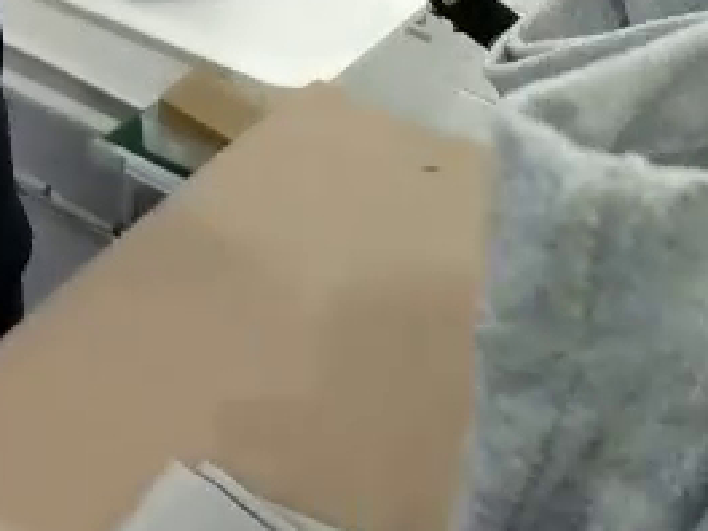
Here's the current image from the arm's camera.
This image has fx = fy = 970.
**Question:** Work out how far the spot at <438, 476> is from the camera's viewpoint. A rough figure will do. Reply in plain English.
**Answer:** Relative to the camera, the spot at <438, 476> sits at a depth of 21 inches.

**Question:** For the log: distance between the spot at <280, 65> and the spot at <438, 476>? A rough figure will do. Reply in plain English.
**Answer:** A straight line from the spot at <280, 65> to the spot at <438, 476> would be 18 inches long.

**Question:** Is the spot at <312, 151> nearer the camera than the spot at <84, 355>, or is it the reverse? Reply in plain English.
**Answer:** Measured from the camera, the closer of the spot at <312, 151> and the spot at <84, 355> is the spot at <84, 355>.

**Question:** Determine whether the spot at <280, 65> is positioned at a distance of less than 10 inches from the camera.
**Answer:** No

**Question:** Is distance camera to the spot at <33, 355> smaller than 29 inches?
**Answer:** Yes

